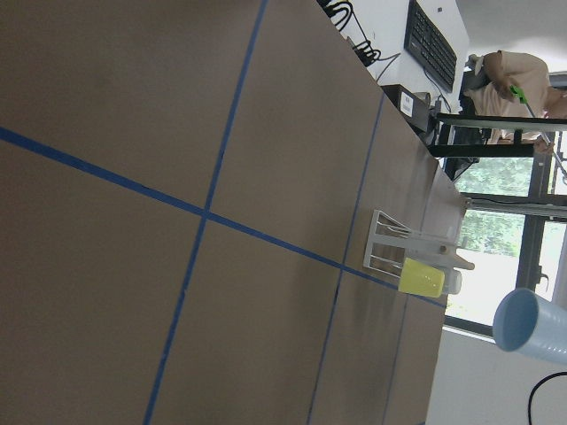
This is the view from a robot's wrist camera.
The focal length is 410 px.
### What's the depth of point x=111, y=135 in this frame?
about 432 mm

### From where this photo was taken, how far away is point x=149, y=90?
about 461 mm

### Depth of point x=183, y=60 from the viewer?
about 493 mm

### Can you estimate how far point x=77, y=249 is from point x=369, y=404?
about 861 mm

### Hey, which is nearer the camera, point x=369, y=404 or point x=77, y=249?
point x=77, y=249

### Of point x=208, y=254 and point x=122, y=370, which has the smaller depth?
point x=122, y=370

